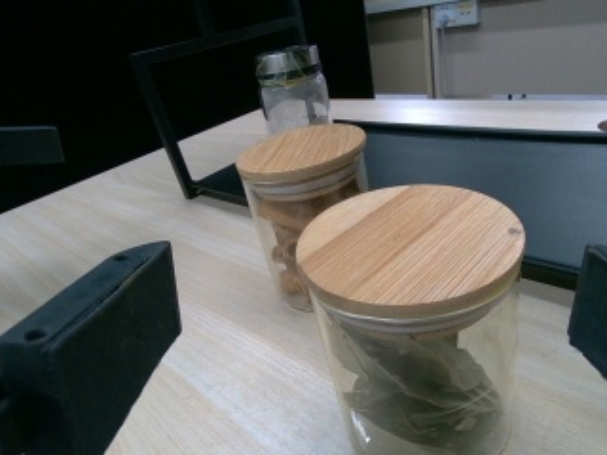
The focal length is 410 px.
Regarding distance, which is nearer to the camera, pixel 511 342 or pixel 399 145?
pixel 511 342

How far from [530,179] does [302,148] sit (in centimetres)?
21.1

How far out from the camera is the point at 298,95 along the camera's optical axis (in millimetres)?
374

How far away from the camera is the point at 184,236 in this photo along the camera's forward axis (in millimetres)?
363

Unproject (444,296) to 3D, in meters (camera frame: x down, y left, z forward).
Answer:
(0.018, -0.038, 0.107)

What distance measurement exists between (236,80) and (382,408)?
3.493 feet

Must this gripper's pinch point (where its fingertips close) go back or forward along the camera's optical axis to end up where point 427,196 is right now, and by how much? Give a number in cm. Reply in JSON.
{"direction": "forward", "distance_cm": 4.2}

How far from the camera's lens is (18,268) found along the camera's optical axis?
14.88 inches

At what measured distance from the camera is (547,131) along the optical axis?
1.275 feet

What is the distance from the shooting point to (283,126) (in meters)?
0.40

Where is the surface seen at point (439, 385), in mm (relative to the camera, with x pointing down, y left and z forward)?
(49, -42, 123)

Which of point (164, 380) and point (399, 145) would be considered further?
point (399, 145)

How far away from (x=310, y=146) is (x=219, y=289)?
0.393 ft

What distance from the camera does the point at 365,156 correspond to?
0.44 metres

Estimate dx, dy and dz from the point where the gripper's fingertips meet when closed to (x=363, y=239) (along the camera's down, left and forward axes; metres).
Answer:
(-0.002, -0.003, 0.026)

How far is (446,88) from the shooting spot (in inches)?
77.93

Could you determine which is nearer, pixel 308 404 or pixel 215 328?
pixel 308 404

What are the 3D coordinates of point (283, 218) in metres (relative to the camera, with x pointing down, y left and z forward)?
(-0.005, 0.010, 0.222)

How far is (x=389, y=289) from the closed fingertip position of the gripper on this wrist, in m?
0.01

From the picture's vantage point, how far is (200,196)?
1.454 feet

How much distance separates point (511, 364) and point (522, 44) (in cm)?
195.3

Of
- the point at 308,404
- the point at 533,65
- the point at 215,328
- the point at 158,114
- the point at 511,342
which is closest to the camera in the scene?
the point at 511,342

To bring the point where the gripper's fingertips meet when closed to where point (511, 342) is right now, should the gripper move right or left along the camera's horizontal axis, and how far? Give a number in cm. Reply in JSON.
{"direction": "right", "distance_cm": 5.1}

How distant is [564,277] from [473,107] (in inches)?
15.07

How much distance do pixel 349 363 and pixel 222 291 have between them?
164 mm

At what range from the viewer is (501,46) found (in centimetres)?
173.2

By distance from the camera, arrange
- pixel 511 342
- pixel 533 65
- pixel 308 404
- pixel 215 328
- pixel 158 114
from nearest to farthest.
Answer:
pixel 511 342 < pixel 308 404 < pixel 215 328 < pixel 158 114 < pixel 533 65
